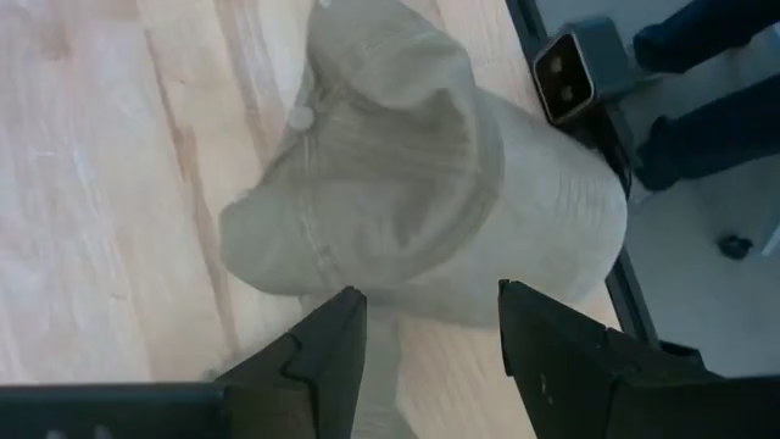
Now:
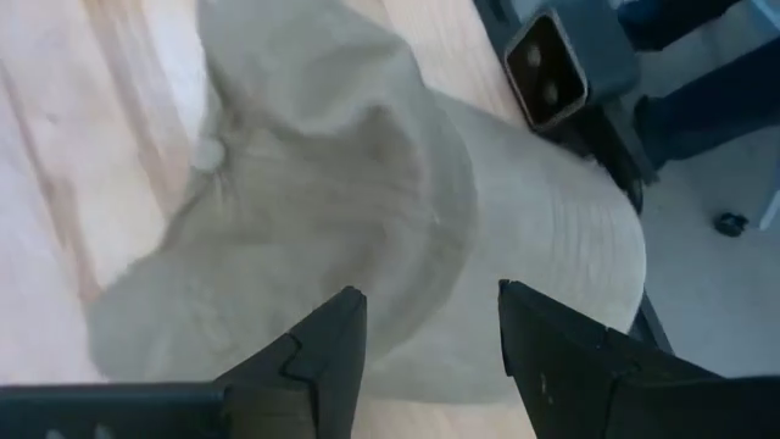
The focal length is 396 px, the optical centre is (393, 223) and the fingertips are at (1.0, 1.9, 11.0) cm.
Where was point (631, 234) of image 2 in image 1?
[618, 204]
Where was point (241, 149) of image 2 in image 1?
[326, 116]
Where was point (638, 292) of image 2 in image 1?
[617, 245]
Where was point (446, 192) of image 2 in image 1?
[485, 154]
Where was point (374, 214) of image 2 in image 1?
[429, 169]
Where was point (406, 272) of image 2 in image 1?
[451, 208]
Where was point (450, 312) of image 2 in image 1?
[479, 242]
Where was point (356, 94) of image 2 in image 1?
[426, 81]
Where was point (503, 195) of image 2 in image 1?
[525, 164]
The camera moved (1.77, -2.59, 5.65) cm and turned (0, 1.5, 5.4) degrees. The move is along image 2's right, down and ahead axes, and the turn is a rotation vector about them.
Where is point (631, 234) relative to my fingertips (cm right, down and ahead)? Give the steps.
Match in image 1: (618, 204)
Lens distortion: small
With the camera's turn undone = (618, 204) rotated by (0, -1.5, -5.4) degrees = (602, 184)
Parallax in y = 184 − 234 = -50 px
Pixels from centre = 184 − 223 = -39 px
Depth = (focal length × move down − pixels from centre × move ahead) ÷ parallax = (396 × (-2.59) − (-39) × 5.65) ÷ (-50) = (-1025.64 − (-220.35)) ÷ (-50) = -805.29 ÷ (-50) = 16.1 cm
Right of the camera ≈ 9.8 cm
Down from the camera ≈ 0.5 cm
Offset = (right, down, depth) − fingertips = (9.8, 0.5, 16.1) − (1.0, 1.9, 11.0) = (8.8, -1.4, 5.1) cm
Between the fingers? no
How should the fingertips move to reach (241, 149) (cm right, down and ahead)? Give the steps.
Match in image 1: (326, 116)
Lens distortion: small
With the camera's turn undone = (326, 116) rotated by (0, -1.5, -5.4) degrees = (305, 123)
Parallax in x = 305 − 241 = 64 px
Pixels from centre = 305 − 393 = -88 px
Depth = (focal length × move right − pixels from centre × move ahead) ÷ parallax = (396 × 1.77 − (-88) × 5.65) ÷ 64 = (700.92 − (-497.2)) ÷ 64 = 1198.12 ÷ 64 = 18.7 cm
Right of the camera = (x − centre x) × depth ÷ focal length = (241 − 393) × 18.7 ÷ 396 = -7.2 cm
Down from the camera = (y − centre y) × depth ÷ focal length = (149 − 223) × 18.7 ÷ 396 = -3.5 cm
Offset = (right, down, depth) − fingertips = (-7.2, -3.5, 18.7) − (1.0, 1.9, 11.0) = (-8.2, -5.4, 7.7) cm
Between the fingers? no
